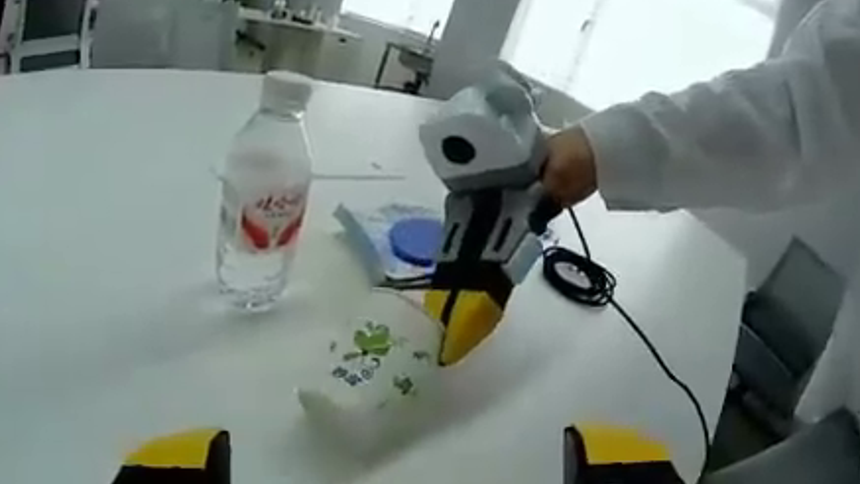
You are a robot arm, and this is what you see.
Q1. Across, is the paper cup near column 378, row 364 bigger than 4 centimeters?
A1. Yes

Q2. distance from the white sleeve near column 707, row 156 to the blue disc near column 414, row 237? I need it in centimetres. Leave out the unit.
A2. 31.3

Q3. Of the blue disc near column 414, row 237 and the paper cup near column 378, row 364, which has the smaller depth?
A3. paper cup

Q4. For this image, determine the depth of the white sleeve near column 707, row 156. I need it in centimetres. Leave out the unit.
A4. 24.9

